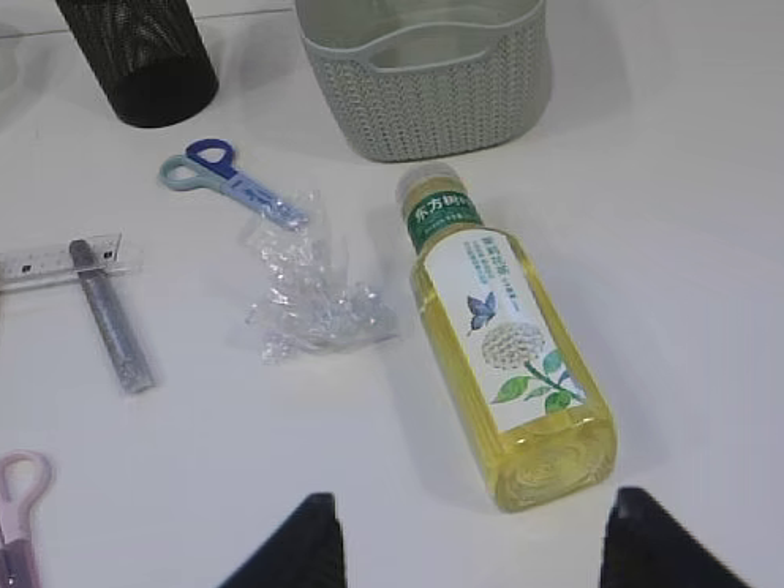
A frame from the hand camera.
Query: i need the depth for the basket located at (425, 79)
Measure in cm.
Result: 45.7
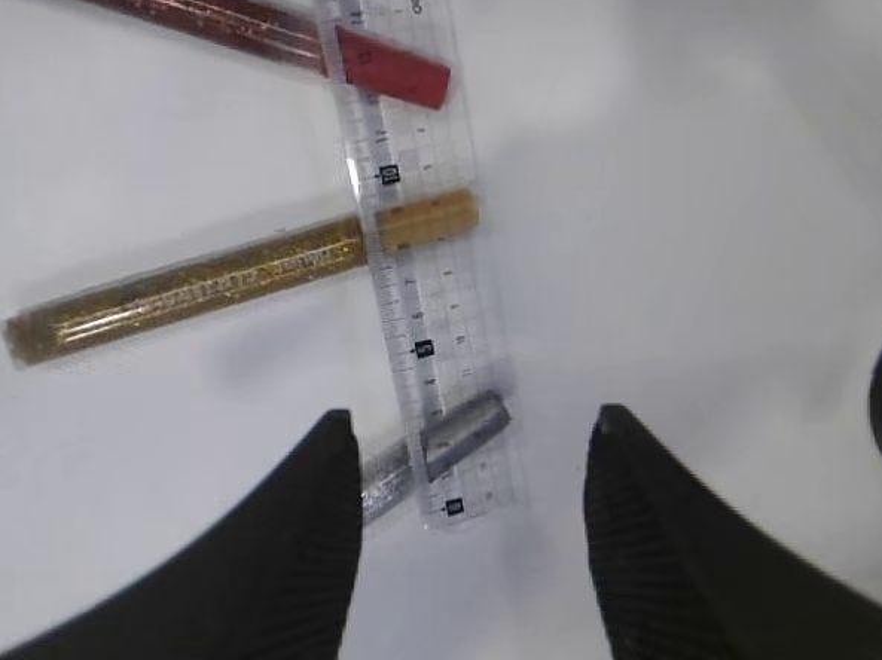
Query: i need the depth for the ruler
Measure in cm.
Result: 21.2
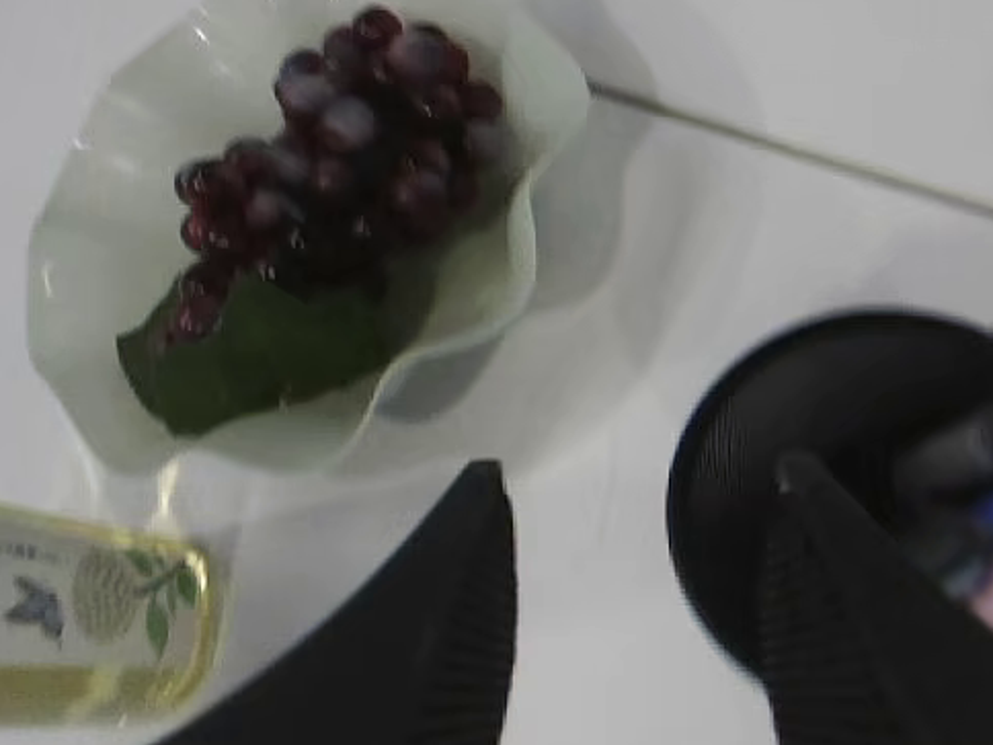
Query: i need the depth for the bottle located at (95, 612)
Measure in cm.
Result: 30.4
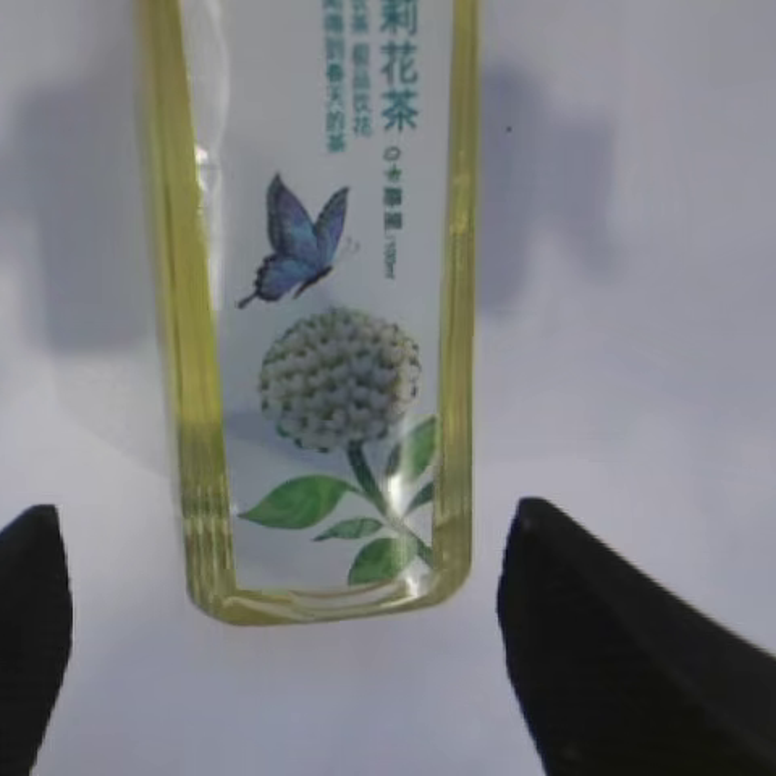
Query: i need the depth for the bottle
Measure in cm.
Result: 12.7
